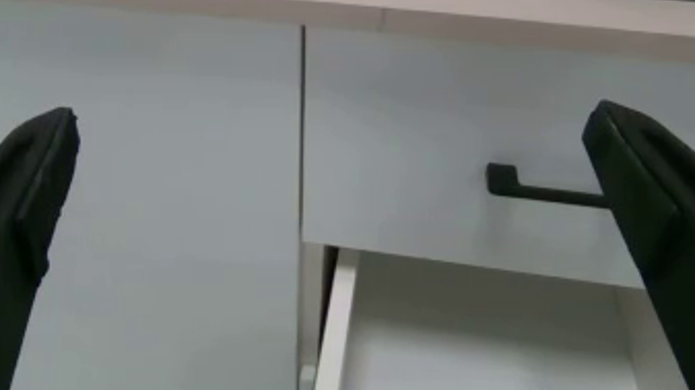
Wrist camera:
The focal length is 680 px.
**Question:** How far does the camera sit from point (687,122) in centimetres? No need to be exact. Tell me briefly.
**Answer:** Depth: 44 centimetres.

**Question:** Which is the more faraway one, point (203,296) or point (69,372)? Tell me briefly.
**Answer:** Point (69,372) is farther.

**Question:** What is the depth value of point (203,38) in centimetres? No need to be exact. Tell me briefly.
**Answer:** Somewhere near 42 centimetres.

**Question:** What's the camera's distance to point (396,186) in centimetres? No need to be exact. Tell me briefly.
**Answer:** The camera is 50 centimetres from point (396,186).

